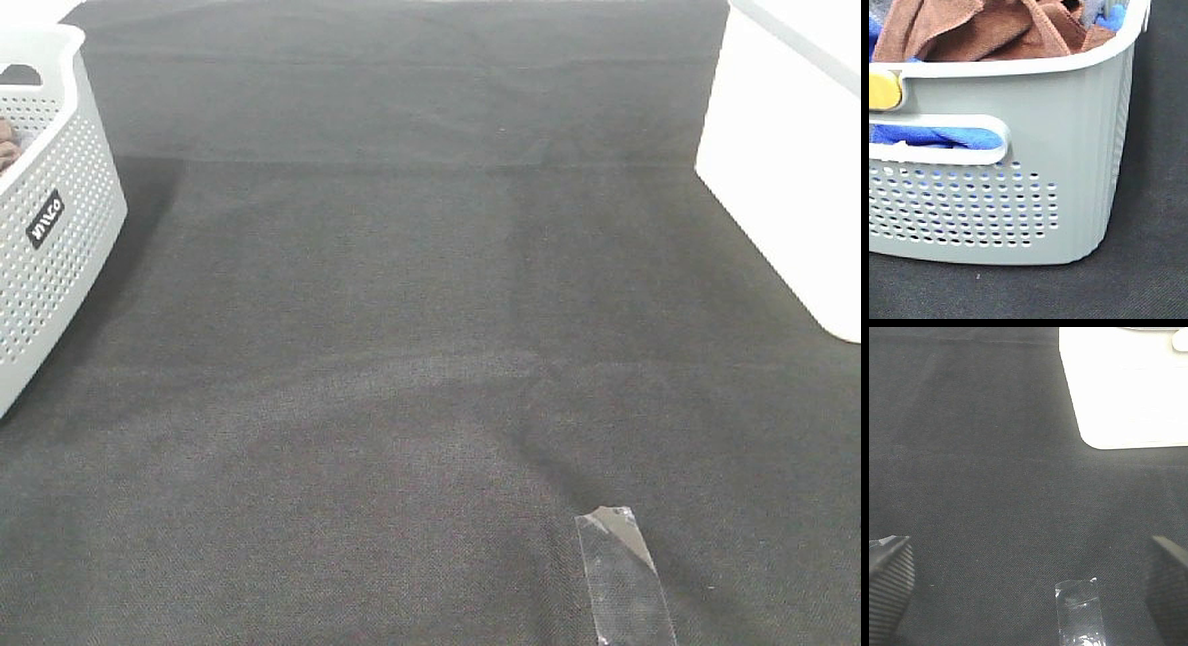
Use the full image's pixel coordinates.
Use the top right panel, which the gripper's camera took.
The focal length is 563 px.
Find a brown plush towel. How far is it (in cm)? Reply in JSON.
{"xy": [981, 14], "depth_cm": 45.3}
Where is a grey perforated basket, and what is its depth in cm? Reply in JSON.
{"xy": [967, 185], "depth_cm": 35.4}
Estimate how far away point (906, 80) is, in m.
0.286
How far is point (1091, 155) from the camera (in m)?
0.337
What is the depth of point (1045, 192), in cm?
35.3
